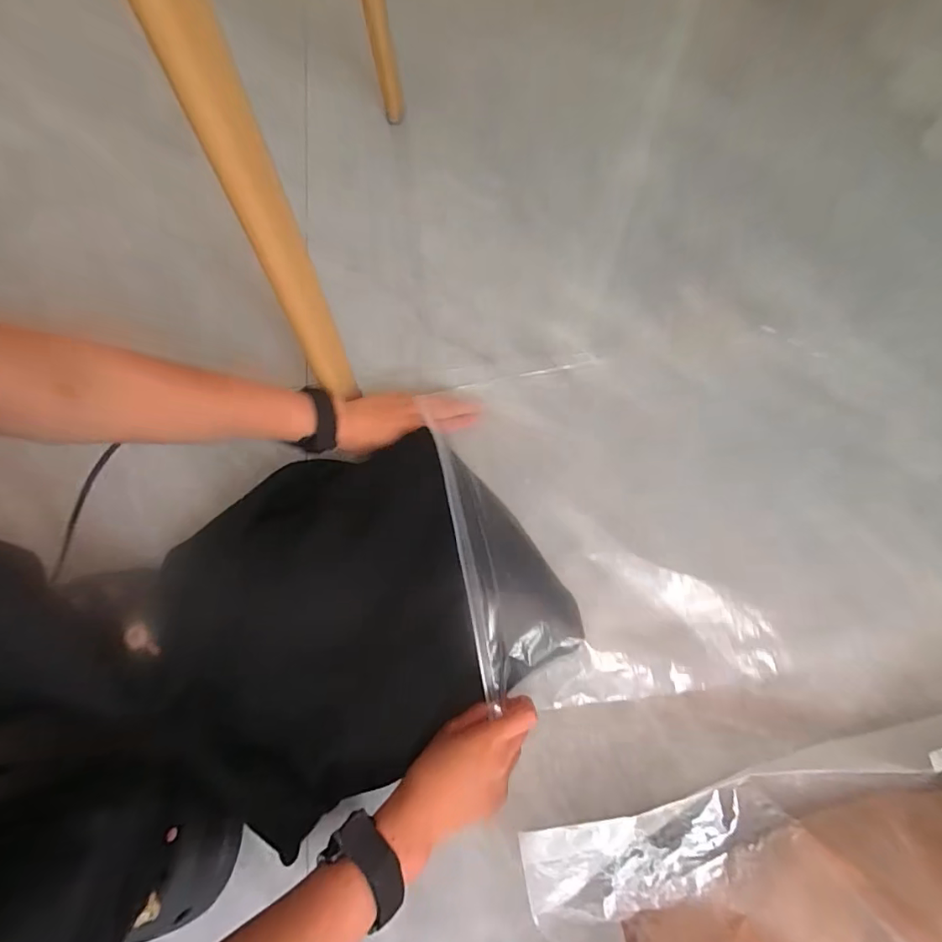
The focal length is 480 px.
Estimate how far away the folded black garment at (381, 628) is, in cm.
39.9
